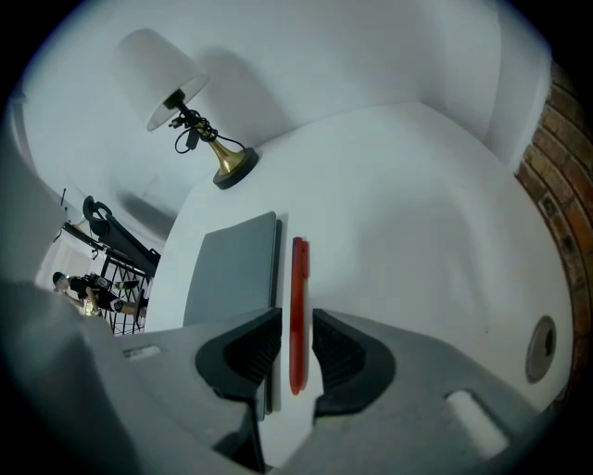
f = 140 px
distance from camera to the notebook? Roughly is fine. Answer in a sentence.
The notebook appears at a camera distance of 17 centimetres.

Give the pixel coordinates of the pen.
[298, 297]

